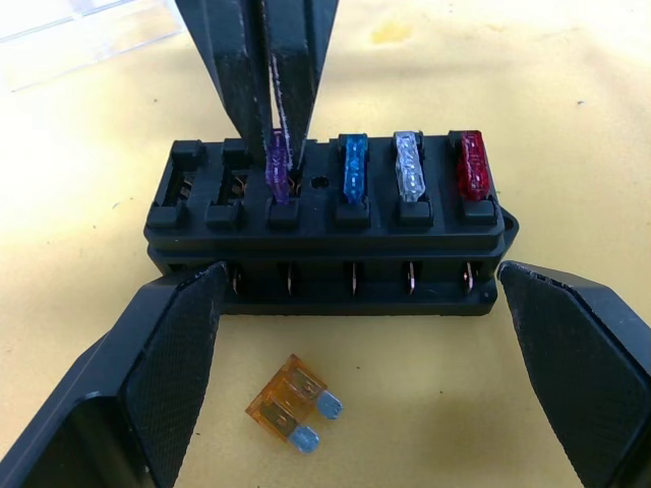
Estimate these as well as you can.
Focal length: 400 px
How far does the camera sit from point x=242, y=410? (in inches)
About 4.1 inches.
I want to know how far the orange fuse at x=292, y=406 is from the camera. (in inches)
About 4.0 inches.
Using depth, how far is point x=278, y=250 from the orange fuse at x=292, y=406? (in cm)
About 3.9 centimeters.
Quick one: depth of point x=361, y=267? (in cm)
About 10.4 centimeters.
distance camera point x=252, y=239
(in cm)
About 9.7 centimeters.
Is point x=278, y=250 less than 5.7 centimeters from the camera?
No.
